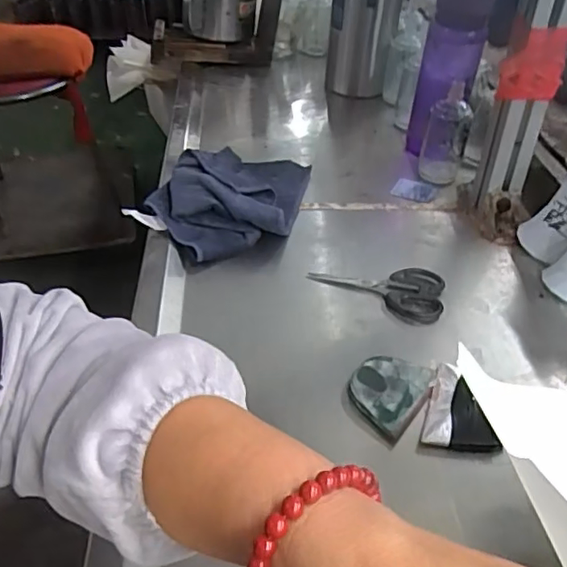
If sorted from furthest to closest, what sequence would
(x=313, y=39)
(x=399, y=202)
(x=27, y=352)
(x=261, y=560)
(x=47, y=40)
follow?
(x=47, y=40) → (x=313, y=39) → (x=399, y=202) → (x=27, y=352) → (x=261, y=560)

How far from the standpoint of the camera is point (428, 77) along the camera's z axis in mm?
763

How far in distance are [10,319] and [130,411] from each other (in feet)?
0.293

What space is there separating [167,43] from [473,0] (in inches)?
21.65

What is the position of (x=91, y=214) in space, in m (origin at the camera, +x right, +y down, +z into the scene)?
(-0.559, -0.201, 1.686)

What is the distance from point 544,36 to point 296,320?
0.354 meters

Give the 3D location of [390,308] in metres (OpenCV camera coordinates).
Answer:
(0.102, 0.024, 0.553)

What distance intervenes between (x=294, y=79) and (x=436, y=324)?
27.31 inches

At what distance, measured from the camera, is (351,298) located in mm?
566

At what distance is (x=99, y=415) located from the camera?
24.1 cm

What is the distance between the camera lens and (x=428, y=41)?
72.8 cm

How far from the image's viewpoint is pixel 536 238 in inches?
24.50

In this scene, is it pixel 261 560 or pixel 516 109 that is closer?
pixel 261 560

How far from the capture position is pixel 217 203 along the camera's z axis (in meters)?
0.616

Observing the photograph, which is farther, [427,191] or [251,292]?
[427,191]

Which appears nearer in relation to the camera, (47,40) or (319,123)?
(319,123)

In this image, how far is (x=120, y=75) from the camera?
1971 millimetres

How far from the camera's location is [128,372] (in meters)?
0.249

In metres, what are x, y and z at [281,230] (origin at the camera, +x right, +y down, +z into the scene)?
(-0.002, -0.057, 0.623)

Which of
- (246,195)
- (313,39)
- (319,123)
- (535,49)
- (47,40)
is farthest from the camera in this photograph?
(47,40)

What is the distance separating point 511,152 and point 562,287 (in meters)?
0.162

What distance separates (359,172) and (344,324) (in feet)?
0.958

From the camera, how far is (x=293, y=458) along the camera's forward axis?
0.709 feet
